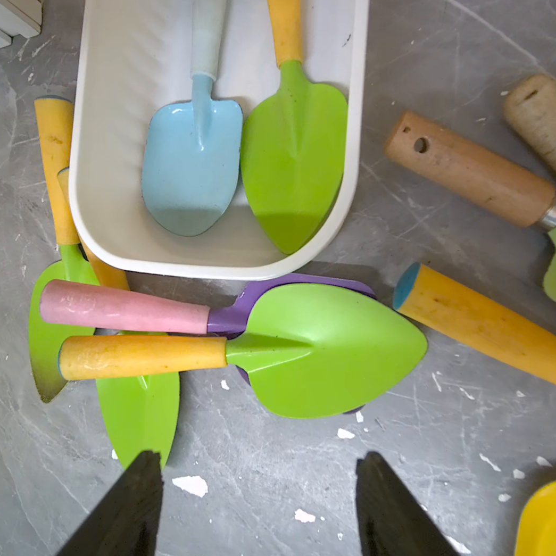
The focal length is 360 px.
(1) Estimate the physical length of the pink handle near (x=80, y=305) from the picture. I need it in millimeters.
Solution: 101
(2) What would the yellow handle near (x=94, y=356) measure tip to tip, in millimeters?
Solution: 101
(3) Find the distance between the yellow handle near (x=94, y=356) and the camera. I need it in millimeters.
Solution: 215
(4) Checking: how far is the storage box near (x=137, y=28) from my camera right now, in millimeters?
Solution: 240
